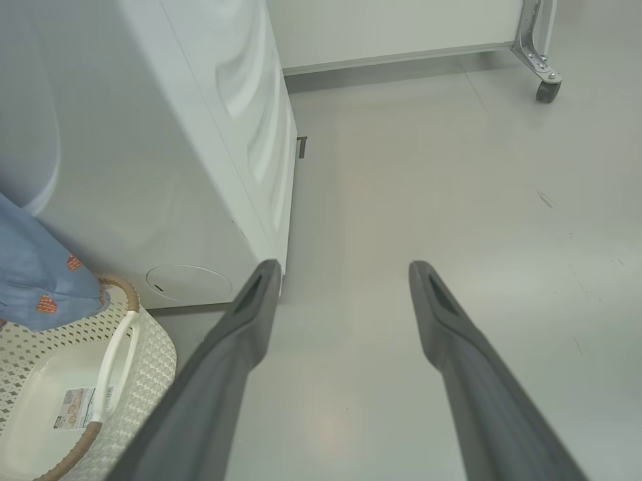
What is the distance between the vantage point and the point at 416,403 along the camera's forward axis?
390mm

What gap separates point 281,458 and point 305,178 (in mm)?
541

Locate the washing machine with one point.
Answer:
(172, 133)

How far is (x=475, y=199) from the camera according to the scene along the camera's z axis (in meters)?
0.619

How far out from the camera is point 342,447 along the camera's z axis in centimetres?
37.0

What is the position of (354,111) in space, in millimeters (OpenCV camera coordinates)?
(89, -349, 926)

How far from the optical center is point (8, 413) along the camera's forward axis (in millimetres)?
456

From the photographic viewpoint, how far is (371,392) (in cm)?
40.8

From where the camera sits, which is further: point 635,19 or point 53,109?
point 635,19

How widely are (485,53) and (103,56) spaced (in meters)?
1.144

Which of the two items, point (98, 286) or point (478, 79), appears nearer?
point (98, 286)

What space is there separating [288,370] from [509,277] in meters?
0.358

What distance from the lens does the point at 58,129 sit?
0.280 metres

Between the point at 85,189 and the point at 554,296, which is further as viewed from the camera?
the point at 554,296

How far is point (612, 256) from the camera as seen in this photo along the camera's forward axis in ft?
1.593

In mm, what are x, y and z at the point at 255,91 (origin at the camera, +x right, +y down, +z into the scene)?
(-94, -214, 498)

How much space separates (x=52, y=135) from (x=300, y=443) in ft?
1.323

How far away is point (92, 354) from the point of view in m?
0.510
